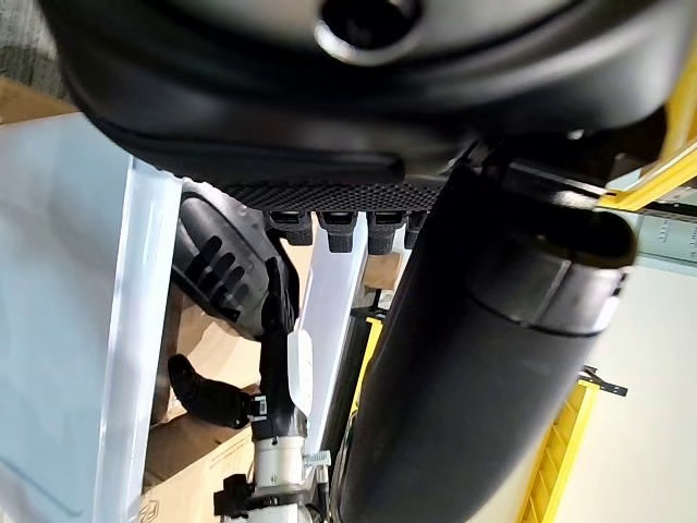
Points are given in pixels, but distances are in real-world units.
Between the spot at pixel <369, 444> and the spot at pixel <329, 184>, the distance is 2 inches.
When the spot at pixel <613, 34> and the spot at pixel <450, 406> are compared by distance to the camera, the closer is the spot at pixel <613, 34>.
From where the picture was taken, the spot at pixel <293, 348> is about 14 inches away.
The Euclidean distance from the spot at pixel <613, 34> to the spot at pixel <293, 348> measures 13 inches.
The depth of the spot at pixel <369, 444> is 3 inches.
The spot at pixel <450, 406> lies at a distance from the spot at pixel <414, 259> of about 1 inch.
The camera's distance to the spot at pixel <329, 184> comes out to 3 inches.
